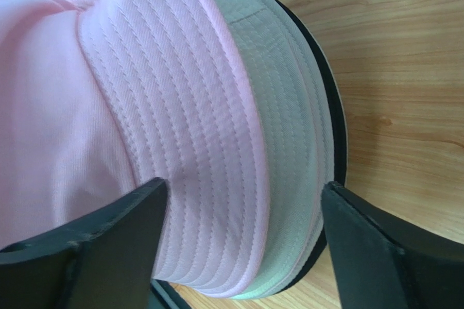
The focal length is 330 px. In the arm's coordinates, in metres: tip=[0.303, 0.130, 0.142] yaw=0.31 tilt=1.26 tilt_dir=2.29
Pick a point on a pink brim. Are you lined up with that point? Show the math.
Pink brim: at (204, 142)
Spot straight below the gripper: (256, 187)
Gap right in the picture ~ -0.010 m
Gap up in the picture ~ 0.021 m
Picture right, in the arm's axes = (cos(yaw), sin(yaw)) = (cos(0.31), sin(0.31)) = (0.952, 0.305)
Picture up, in the arm's axes = (-sin(yaw), cos(yaw)) = (-0.305, 0.952)
Move = gap right * picture right + gap up * picture up = -0.010 * (0.952, 0.305) + 0.021 * (-0.305, 0.952) = (-0.016, 0.017) m
Goal = tip + move = (0.303, 0.130) + (-0.016, 0.017) = (0.287, 0.147) m
Length of the move = sqrt((-0.016)**2 + 0.017**2) = 0.023 m
Lined up (within 0.02 m)? 0.023 >= 0.02, so no
